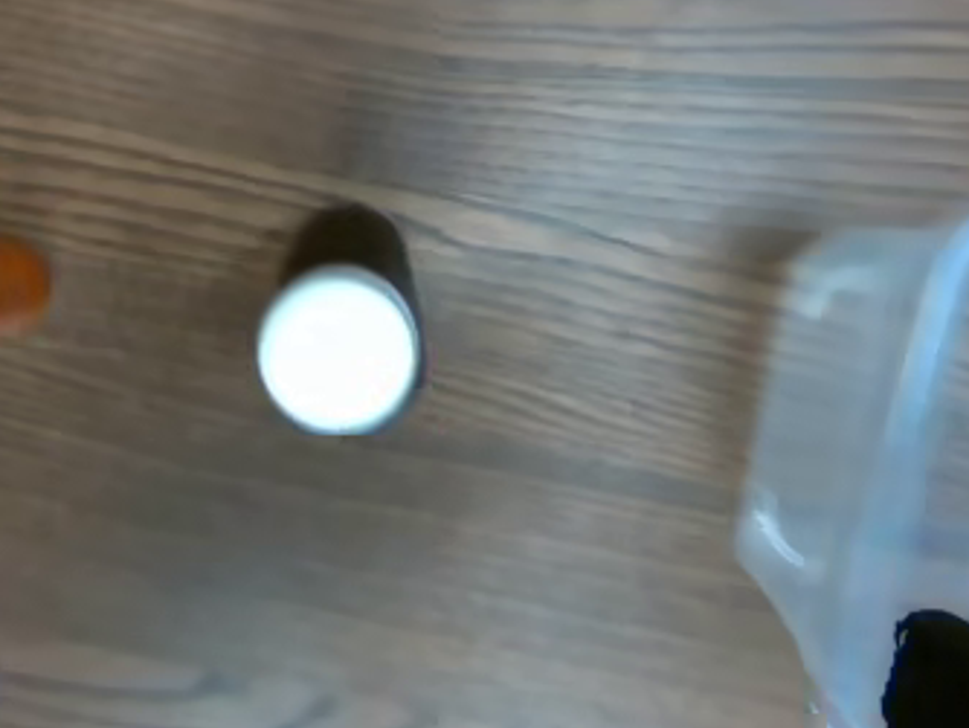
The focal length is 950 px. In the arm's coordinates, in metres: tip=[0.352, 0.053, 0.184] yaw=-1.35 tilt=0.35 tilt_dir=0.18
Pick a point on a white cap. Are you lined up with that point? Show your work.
White cap: pixel (337, 334)
Going straight down, the gripper lands at: (423, 352)
Gap right in the image ≈ -0.016 m
Gap up in the image ≈ 0.020 m
Image right, in the arm's axes = (cos(yaw), sin(yaw)) = (cos(-1.35), sin(-1.35)) = (0.219, -0.976)
Image up, in the arm's axes = (-sin(yaw), cos(yaw)) = (0.976, 0.219)
Move = gap right · image right + gap up · image up = -0.016 · (0.219, -0.976) + 0.020 · (0.976, 0.219) = (0.016, 0.020) m
Goal = tip + move = (0.352, 0.053) + (0.016, 0.020) = (0.368, 0.073) m
Distance to move = √(0.016² + 0.020²) = 0.026 m
Lined up (within 0.02 m)? 0.026 ≥ 0.02, so no
